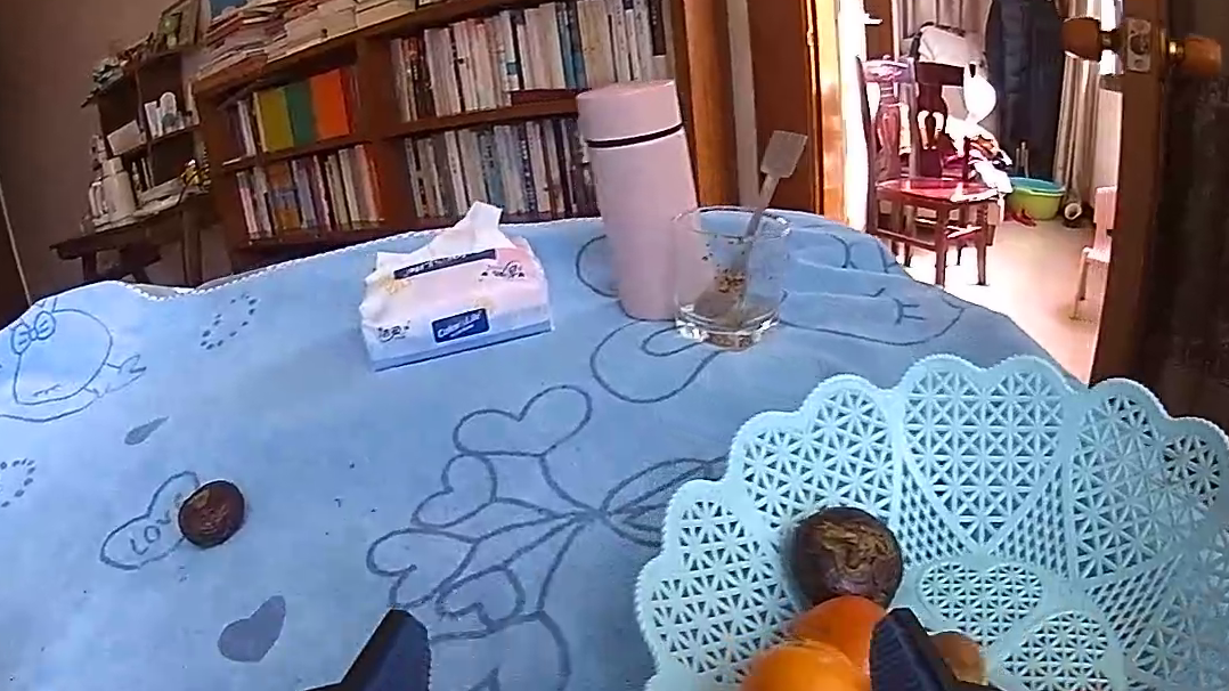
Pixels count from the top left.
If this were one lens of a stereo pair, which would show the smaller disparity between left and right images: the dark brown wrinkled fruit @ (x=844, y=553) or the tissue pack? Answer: the tissue pack
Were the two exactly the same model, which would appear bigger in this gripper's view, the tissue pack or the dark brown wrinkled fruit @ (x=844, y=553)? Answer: the dark brown wrinkled fruit
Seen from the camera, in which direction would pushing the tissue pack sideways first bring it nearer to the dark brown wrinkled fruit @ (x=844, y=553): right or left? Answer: right
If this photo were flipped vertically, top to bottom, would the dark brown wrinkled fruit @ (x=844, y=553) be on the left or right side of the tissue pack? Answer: right
